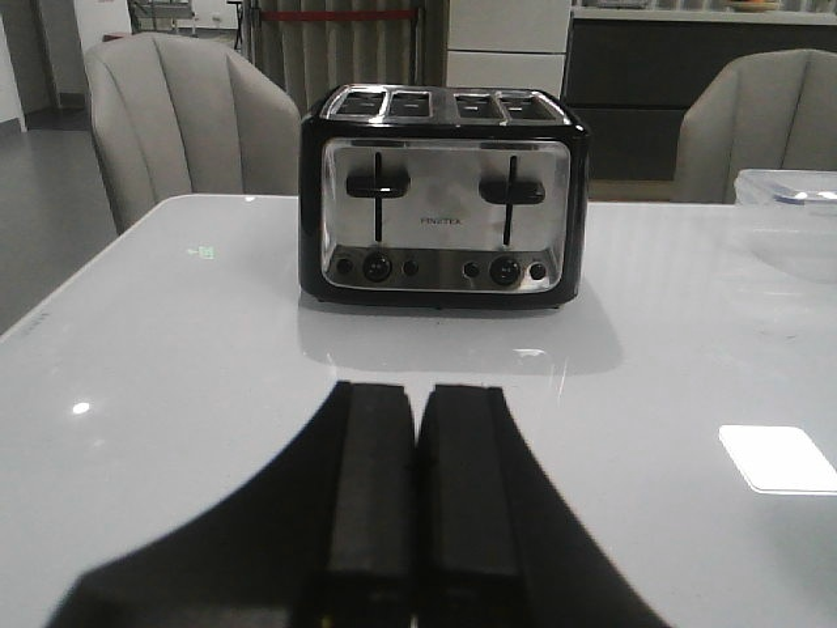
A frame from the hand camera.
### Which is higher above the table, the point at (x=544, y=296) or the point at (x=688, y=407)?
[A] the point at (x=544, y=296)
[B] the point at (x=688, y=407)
A

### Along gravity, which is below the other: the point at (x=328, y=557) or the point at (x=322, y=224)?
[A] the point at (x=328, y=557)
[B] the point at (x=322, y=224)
B

